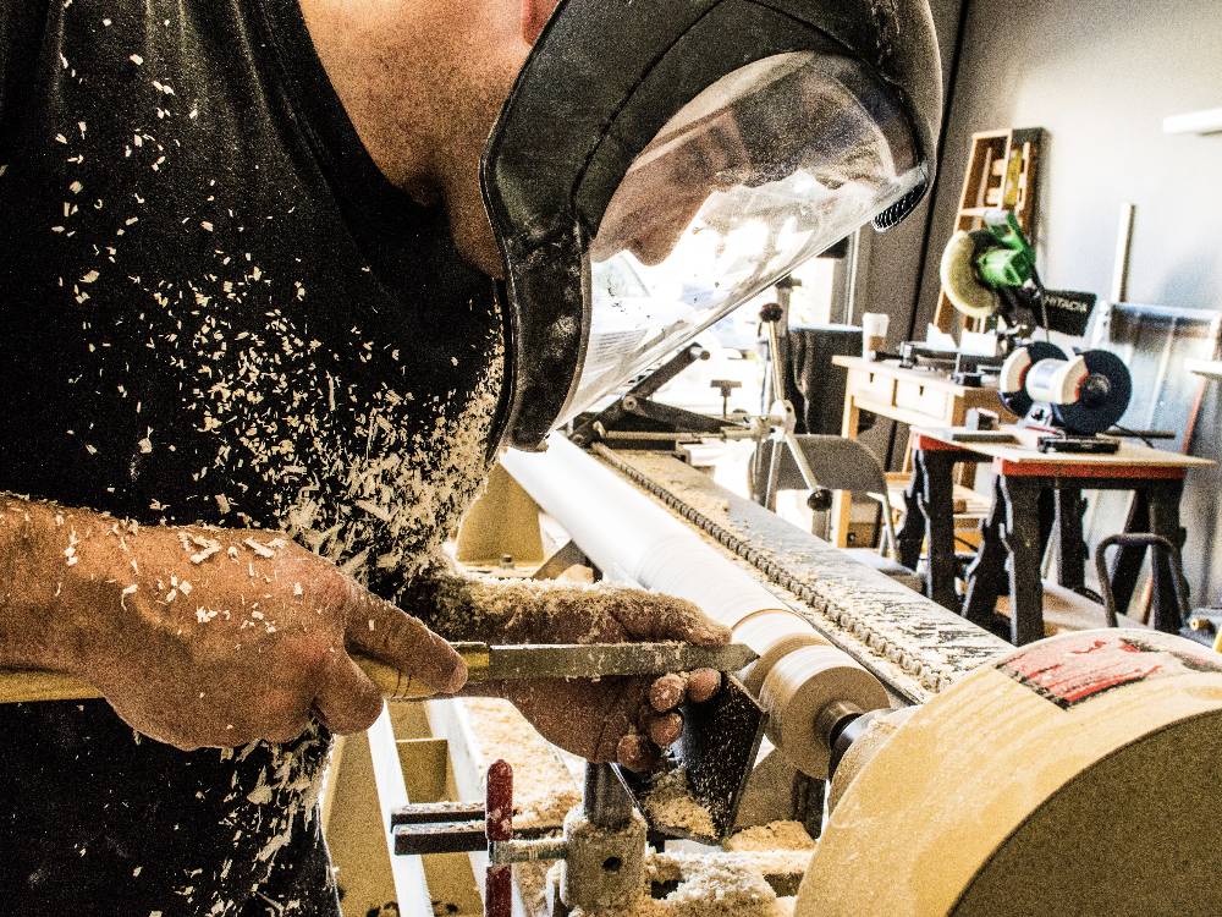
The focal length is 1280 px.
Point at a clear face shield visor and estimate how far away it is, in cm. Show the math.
Position in the image: (691, 223)
Edge pixels: (511, 351), (892, 87)
Apparent size = √((892 − 511)² + (351 − 87)²) = 464 px
True size ≈ 25.0 cm
Distance = focal length × true size / apparent size = 1280 × 25.0 / 464 = 69.0 cm
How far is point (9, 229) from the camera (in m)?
0.603
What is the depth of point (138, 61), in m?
0.603
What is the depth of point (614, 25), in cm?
59.3
